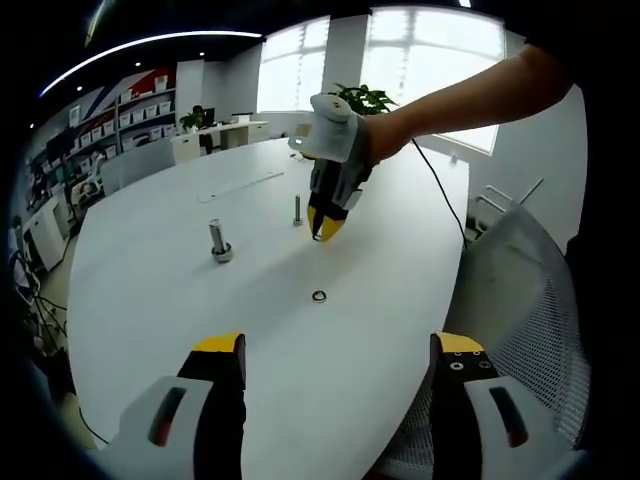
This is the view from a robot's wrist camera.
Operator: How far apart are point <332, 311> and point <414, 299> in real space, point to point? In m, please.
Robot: 0.117 metres
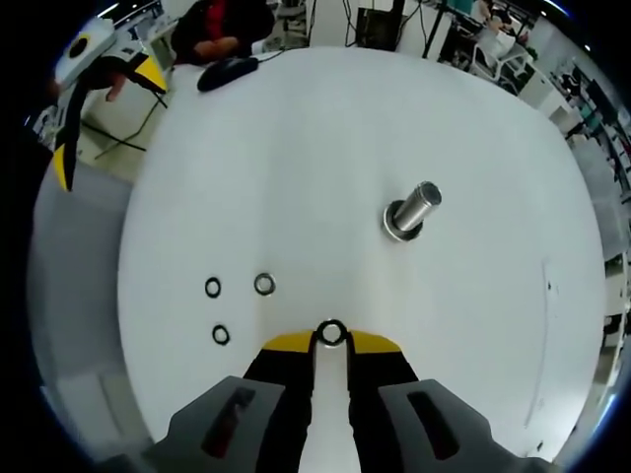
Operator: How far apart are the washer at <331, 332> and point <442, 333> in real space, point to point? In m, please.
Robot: 0.110 metres
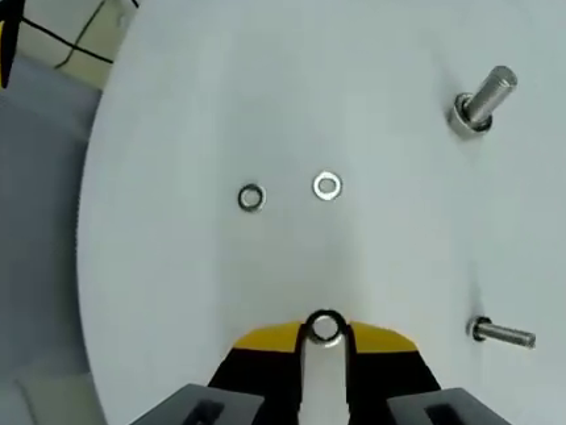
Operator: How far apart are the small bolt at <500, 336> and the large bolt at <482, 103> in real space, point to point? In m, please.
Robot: 0.153 metres
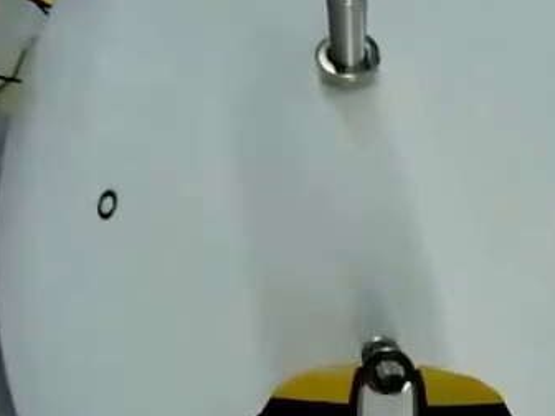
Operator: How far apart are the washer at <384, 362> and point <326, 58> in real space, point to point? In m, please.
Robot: 0.159 metres
